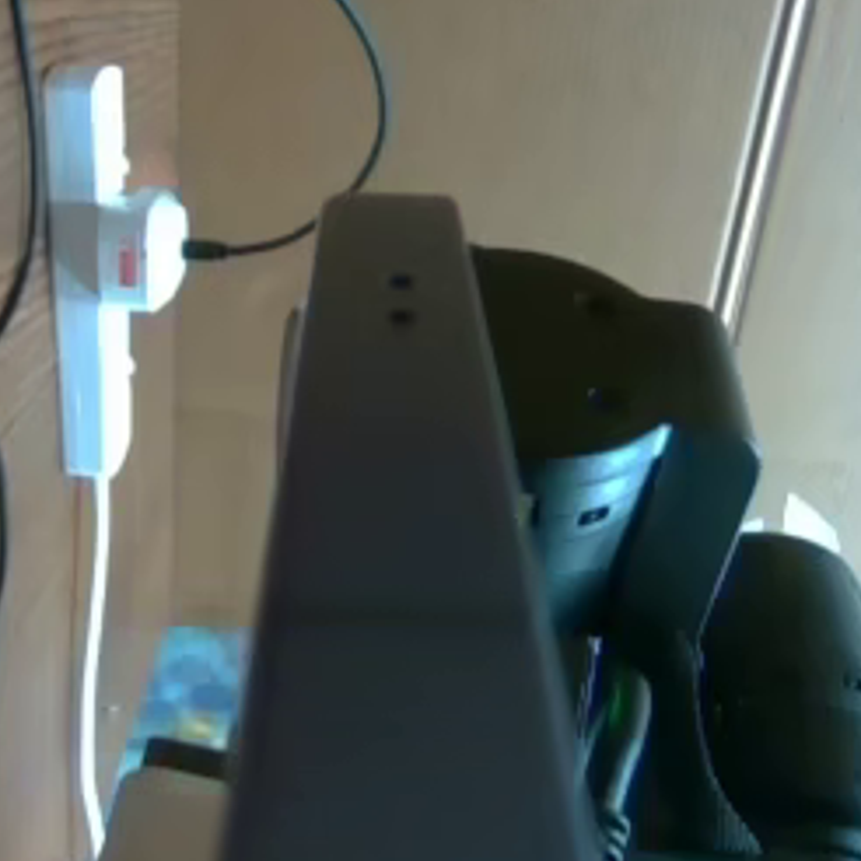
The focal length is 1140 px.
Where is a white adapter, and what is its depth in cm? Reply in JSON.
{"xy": [110, 229], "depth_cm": 53.0}
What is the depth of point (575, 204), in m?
0.871
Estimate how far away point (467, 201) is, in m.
0.875
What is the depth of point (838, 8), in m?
0.804
